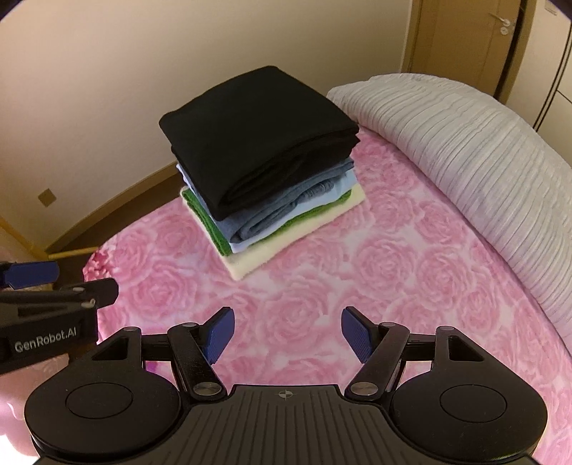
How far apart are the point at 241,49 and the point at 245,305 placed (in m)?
1.322

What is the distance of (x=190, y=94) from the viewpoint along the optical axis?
1.159 m

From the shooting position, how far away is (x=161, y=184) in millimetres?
1435

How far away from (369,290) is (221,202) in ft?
1.087

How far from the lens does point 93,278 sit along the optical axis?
1.597ft

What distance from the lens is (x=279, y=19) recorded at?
1058mm

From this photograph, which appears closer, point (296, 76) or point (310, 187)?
point (310, 187)

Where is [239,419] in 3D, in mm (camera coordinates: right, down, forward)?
(-10, 36, 48)

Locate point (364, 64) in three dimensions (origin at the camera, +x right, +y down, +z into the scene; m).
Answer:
(0.597, -1.385, 1.607)

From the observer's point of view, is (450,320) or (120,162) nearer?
(450,320)

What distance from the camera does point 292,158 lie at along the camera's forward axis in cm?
33.7

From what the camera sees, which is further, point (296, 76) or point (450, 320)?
point (296, 76)

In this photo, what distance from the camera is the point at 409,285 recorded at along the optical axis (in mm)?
492

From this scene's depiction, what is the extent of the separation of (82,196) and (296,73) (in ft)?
4.810

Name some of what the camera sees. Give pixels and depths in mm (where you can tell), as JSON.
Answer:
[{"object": "door", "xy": [461, 39]}, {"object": "long grey-white ribbed pillow", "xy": [472, 168], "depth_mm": 502}]

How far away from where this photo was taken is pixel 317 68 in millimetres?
1462

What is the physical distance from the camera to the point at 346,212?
57.9cm

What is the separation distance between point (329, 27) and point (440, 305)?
167.3 centimetres
